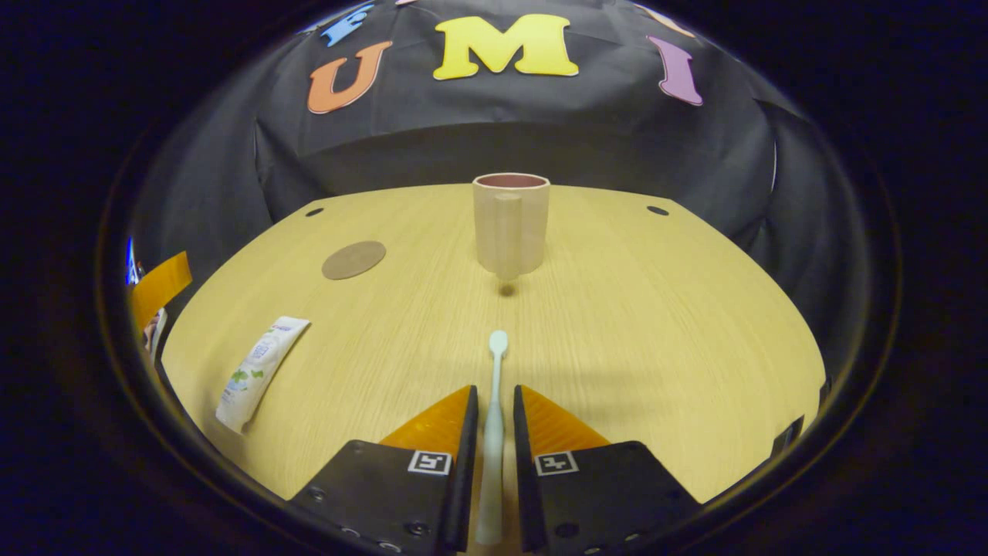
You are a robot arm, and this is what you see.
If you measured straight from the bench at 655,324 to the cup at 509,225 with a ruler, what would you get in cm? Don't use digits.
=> Sixteen centimetres
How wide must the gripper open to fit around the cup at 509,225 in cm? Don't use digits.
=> Seven centimetres
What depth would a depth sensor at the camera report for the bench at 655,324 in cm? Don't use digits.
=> Nineteen centimetres
